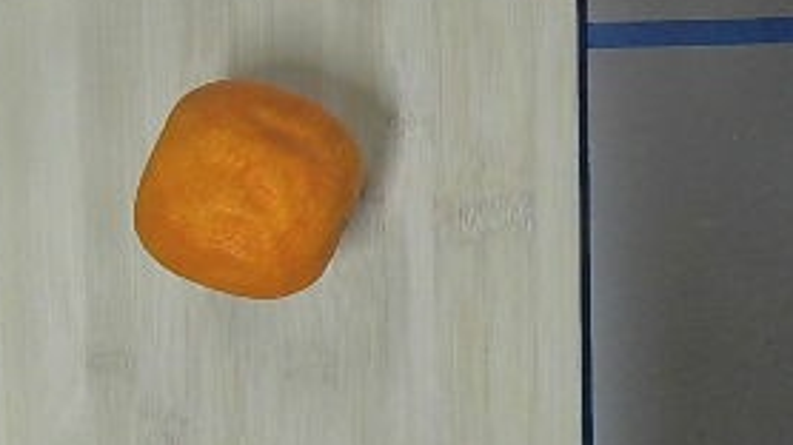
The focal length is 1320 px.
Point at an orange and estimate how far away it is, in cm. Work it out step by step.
Pixel: (255, 172)
Opposite edges: (205, 283), (293, 91)
Size in the image = √((293 - 205)² + (283 - 91)²) = 211 px
Real size ≈ 7.1 cm
Distance = focal length · real size / size in the image = 1320 · 7.1 / 211 = 44.4 cm
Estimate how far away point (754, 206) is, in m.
0.511
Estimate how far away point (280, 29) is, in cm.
49.9
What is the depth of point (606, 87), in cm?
50.8
